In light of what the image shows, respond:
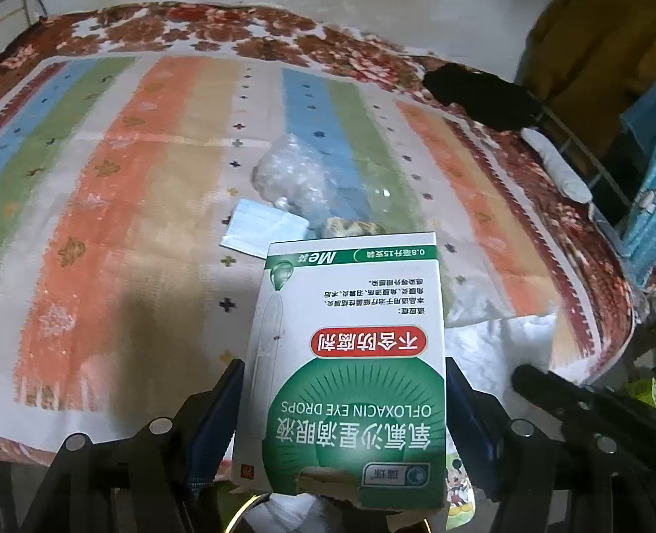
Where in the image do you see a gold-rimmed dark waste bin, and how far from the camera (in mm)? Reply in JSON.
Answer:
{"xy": [233, 528], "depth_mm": 221}

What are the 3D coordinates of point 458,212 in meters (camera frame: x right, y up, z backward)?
(0.244, 0.103, -0.562)

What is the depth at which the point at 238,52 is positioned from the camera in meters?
0.71

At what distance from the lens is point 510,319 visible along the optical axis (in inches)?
6.22

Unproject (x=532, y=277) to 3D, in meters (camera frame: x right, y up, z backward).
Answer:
(0.391, -0.017, -0.521)

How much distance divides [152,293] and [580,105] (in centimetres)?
146.0

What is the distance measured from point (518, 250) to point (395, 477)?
615mm

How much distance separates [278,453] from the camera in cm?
8.6

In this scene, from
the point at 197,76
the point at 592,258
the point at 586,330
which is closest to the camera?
the point at 586,330

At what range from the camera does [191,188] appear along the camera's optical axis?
38.8 cm

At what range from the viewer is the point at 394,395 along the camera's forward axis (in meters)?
0.09

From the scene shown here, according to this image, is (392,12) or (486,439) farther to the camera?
(392,12)

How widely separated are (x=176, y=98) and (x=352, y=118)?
373mm

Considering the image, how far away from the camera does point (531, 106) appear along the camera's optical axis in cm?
105.5

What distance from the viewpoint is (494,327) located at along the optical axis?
161 millimetres

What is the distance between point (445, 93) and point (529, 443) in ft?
4.04

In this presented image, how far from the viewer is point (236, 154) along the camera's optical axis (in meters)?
0.46
